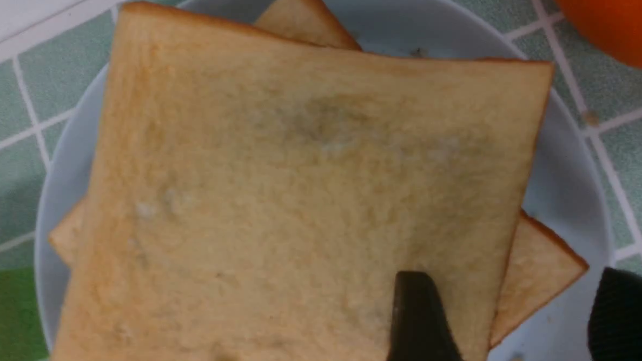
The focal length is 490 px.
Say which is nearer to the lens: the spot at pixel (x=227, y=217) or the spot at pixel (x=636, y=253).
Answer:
the spot at pixel (x=227, y=217)
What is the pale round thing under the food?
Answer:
It is a plate.
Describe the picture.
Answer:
Slices of bread are stacked on a pale plate on a green surface with a white grid pattern, with dark gripper fingers at the lower right.
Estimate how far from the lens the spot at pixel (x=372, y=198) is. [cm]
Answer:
11 cm
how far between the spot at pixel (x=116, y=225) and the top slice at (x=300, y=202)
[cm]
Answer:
5 cm
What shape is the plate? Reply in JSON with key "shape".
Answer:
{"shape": "round"}
